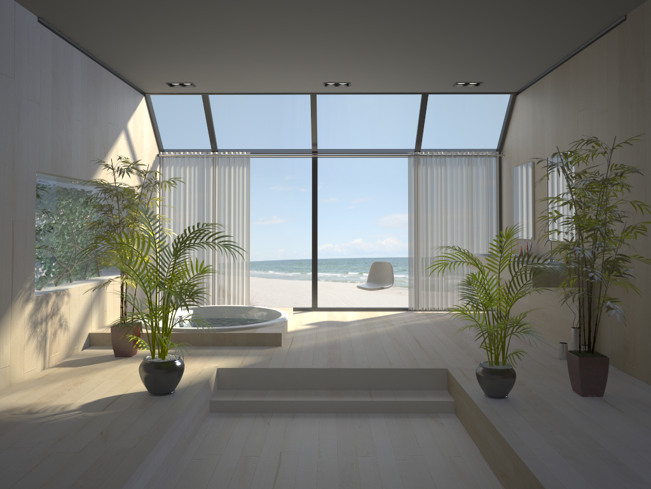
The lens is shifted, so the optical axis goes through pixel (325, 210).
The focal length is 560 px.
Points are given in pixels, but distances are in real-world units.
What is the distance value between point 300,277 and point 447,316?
10.9 meters

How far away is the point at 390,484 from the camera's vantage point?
3.04 meters

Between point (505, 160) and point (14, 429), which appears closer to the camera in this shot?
point (14, 429)

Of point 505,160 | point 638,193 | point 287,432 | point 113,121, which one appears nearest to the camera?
point 287,432

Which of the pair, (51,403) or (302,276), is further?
(302,276)

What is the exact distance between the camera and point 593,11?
4.27 m

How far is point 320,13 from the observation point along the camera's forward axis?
14.1 ft

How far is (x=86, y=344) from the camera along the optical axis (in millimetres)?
5247

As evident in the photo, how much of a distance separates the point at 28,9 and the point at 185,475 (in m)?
3.49

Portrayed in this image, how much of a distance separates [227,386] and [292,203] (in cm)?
1335

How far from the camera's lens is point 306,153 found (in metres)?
7.52

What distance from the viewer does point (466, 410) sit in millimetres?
3830

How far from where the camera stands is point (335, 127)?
17867mm

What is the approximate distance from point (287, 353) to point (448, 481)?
7.19 ft

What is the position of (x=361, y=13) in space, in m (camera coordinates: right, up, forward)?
(0.27, 1.51, 4.29)

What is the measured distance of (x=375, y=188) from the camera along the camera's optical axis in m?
17.7

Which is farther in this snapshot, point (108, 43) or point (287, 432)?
point (108, 43)

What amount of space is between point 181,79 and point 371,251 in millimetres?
12173

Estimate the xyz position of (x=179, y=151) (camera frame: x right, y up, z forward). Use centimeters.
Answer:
(-196, 80, 756)

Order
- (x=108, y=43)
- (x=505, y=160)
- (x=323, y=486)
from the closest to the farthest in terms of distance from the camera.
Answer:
1. (x=323, y=486)
2. (x=108, y=43)
3. (x=505, y=160)

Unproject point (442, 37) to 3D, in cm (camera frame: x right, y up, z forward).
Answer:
(101, 149, 486)

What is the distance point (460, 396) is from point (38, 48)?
413cm

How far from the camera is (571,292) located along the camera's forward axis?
3758mm
